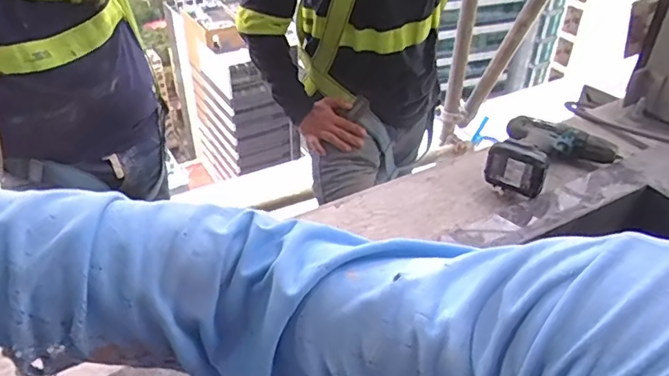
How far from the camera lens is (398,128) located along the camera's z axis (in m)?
1.372

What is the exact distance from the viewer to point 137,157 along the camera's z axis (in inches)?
43.89

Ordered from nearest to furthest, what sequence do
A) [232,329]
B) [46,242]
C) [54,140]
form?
[46,242] → [232,329] → [54,140]

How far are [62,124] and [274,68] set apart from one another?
46.4cm

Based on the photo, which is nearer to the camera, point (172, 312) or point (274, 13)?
point (172, 312)

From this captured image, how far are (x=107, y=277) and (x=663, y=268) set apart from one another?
25.2cm

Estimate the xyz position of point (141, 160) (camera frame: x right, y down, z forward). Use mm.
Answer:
(-401, -57, 1127)

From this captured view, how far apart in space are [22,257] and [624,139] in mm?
858

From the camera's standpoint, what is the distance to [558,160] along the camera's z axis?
863mm

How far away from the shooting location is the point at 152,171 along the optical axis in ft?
3.845

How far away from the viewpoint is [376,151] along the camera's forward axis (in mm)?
1228

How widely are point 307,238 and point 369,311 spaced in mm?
67

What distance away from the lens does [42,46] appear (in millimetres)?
918

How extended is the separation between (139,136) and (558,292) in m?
1.042

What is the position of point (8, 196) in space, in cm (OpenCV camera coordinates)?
(-16.8, 0.4, 27.9)

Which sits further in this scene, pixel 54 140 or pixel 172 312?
pixel 54 140

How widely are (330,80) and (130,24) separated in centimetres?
42.9

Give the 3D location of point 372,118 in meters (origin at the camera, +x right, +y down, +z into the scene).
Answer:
(0.085, -0.154, 1.206)

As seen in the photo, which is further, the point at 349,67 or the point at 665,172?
the point at 349,67

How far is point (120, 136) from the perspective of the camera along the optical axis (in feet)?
3.536

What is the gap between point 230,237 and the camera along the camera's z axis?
0.299 metres

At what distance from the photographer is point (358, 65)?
120.7cm

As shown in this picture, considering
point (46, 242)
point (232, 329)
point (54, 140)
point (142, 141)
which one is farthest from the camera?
point (142, 141)
